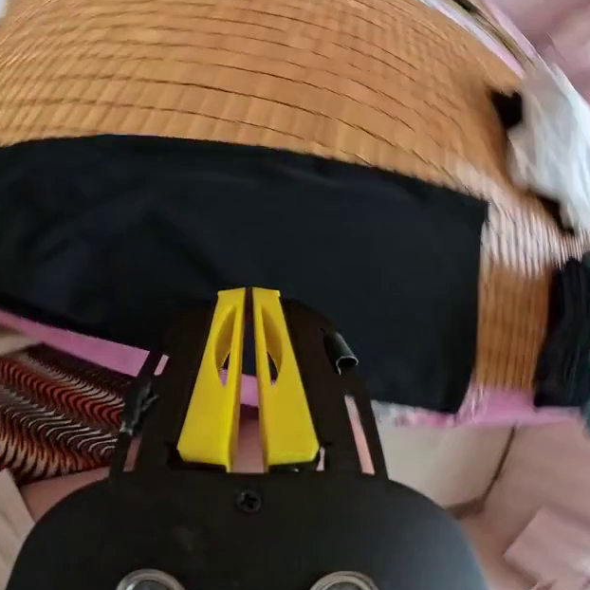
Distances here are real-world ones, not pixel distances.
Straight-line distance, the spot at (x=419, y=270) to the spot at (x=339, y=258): 6.9 cm.
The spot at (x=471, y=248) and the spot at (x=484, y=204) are 5.2 cm apart.
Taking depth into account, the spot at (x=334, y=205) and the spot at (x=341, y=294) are 6.6 cm apart.
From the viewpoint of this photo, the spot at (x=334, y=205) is 19.3 cm away.
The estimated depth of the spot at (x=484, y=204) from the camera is 21.9 cm.
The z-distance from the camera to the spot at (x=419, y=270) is 20.3 cm.
